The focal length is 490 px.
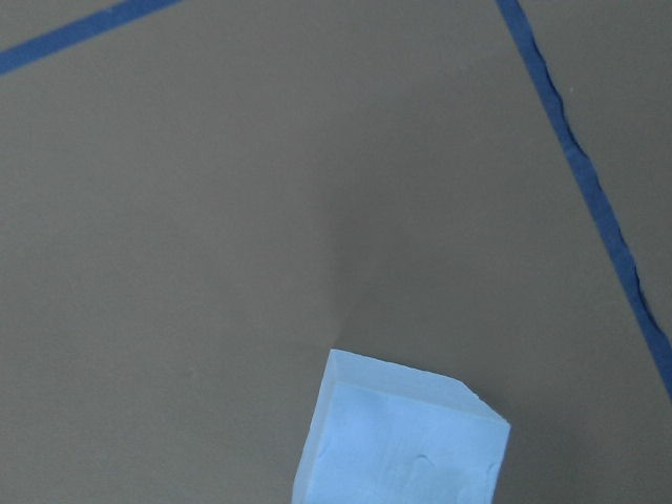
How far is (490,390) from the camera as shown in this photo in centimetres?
22.3

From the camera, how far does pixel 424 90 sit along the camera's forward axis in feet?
0.732

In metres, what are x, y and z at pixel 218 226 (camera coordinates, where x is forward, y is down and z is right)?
(0.220, -0.013, -0.053)

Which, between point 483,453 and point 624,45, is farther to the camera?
point 624,45

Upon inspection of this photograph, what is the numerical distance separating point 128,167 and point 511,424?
0.210 meters

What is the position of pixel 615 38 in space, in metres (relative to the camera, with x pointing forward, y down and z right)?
(0.226, -0.100, 0.130)

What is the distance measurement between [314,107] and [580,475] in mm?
209

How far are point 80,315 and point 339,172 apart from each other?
13.3 cm

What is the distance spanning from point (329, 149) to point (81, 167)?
111mm

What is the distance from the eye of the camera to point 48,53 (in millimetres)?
217

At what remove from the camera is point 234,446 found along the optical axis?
0.220 meters

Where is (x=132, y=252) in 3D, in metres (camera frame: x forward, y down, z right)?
(0.219, -0.001, -0.091)

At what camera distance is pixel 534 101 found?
0.225 metres

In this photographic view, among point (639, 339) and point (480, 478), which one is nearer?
point (480, 478)

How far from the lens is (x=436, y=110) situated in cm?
22.3

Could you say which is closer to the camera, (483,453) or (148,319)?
(483,453)

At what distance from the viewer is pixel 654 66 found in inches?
8.90

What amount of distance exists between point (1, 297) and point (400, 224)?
182mm

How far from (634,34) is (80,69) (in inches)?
10.04

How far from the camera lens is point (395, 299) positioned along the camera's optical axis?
223mm

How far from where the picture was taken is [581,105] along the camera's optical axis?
22.5 cm
